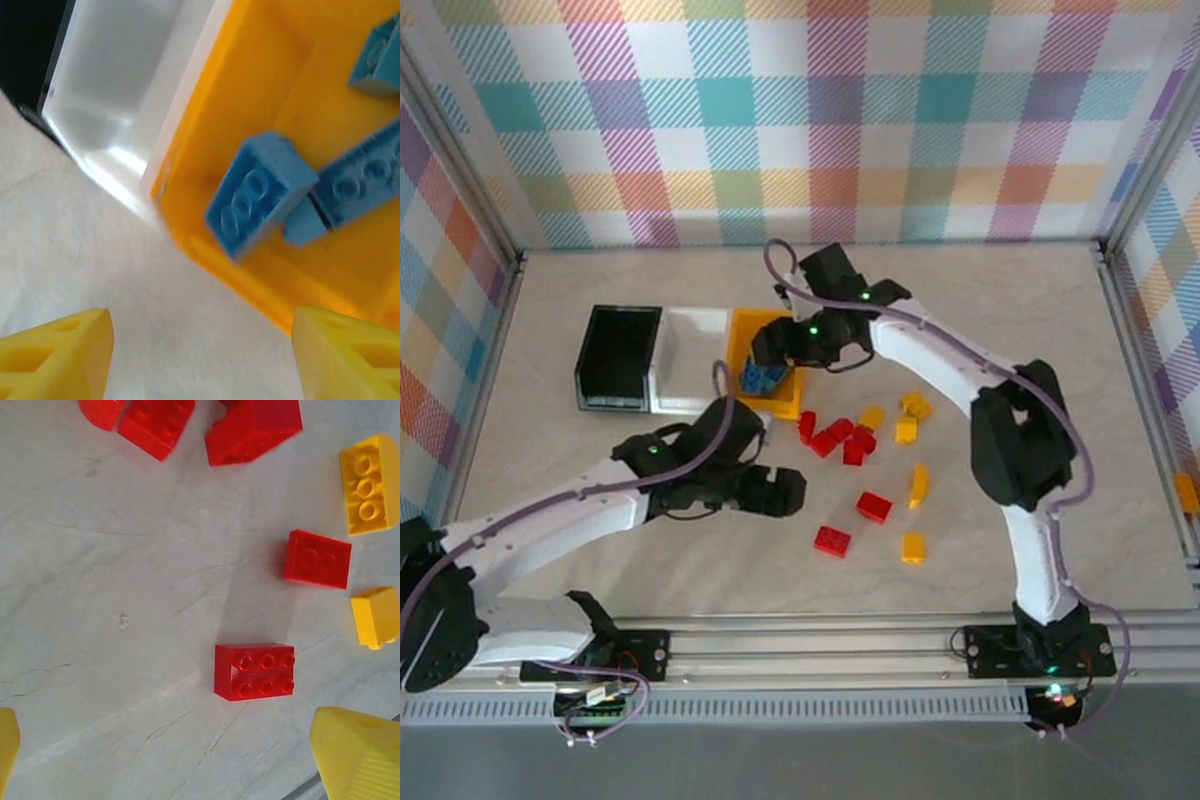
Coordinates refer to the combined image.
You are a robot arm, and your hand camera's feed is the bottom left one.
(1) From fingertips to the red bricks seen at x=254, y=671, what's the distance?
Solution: 4.7 inches
